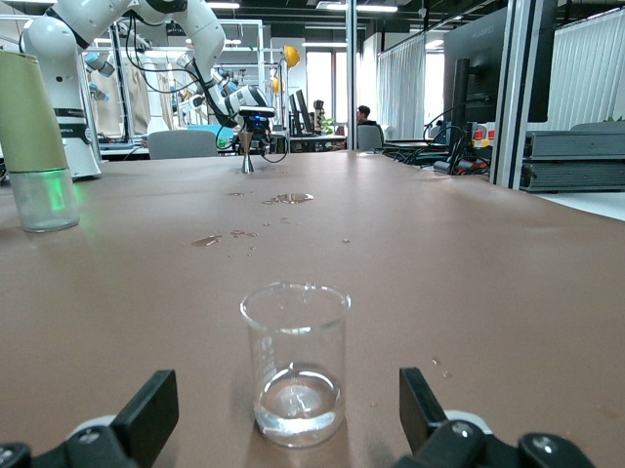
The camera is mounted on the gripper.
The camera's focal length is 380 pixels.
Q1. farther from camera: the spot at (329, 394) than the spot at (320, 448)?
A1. Yes.

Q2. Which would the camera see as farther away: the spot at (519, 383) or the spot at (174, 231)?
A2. The spot at (174, 231).

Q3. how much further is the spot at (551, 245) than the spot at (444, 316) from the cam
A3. 14.3 cm.

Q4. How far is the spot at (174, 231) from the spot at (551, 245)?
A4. 46.7 cm.

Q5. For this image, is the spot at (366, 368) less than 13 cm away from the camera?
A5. No.

